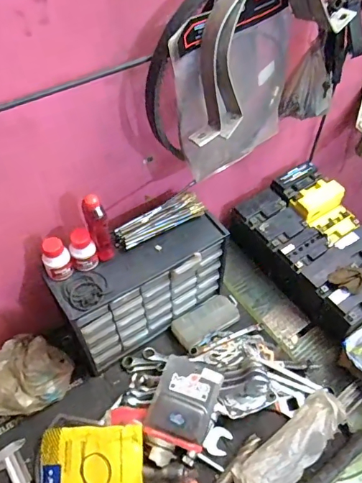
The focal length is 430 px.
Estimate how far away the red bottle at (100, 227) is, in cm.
65.5
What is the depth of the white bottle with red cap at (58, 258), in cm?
64.9
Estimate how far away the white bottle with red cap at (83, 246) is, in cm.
67.1
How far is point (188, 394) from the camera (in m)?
0.706
